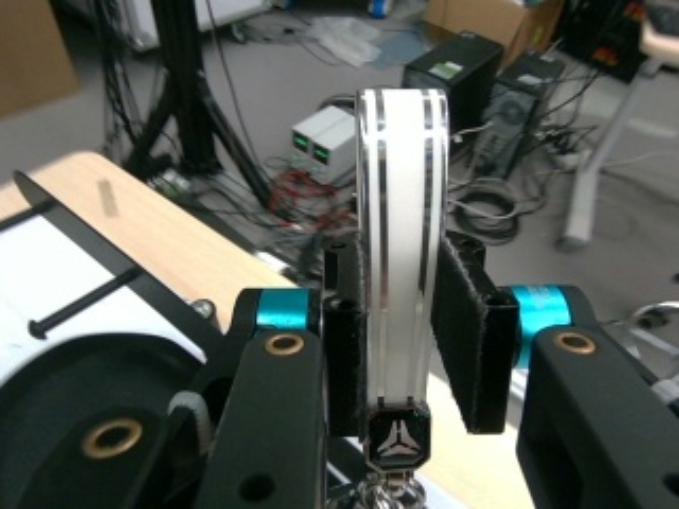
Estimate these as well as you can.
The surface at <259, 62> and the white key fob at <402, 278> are 2.20m apart.
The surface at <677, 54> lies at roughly 1.03m from the camera.
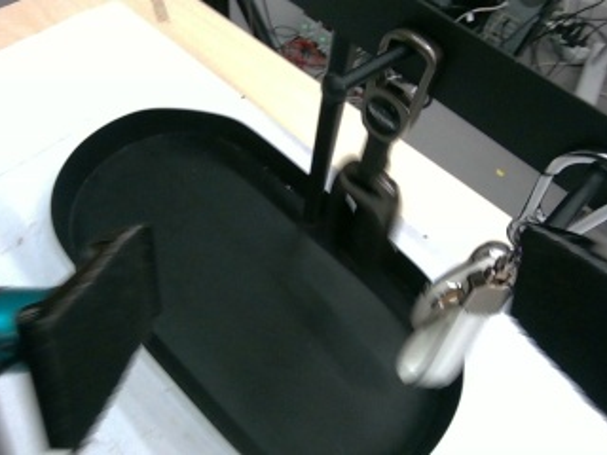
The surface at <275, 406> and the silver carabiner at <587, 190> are 0.19m apart.
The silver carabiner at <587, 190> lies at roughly 0.11m from the camera.
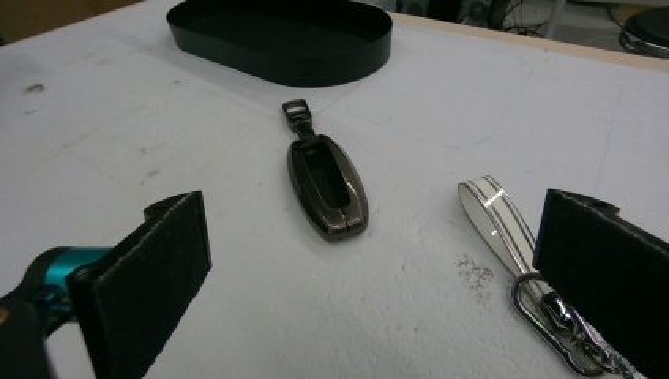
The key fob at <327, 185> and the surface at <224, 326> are 0.09m apart.
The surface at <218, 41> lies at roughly 0.35m from the camera.
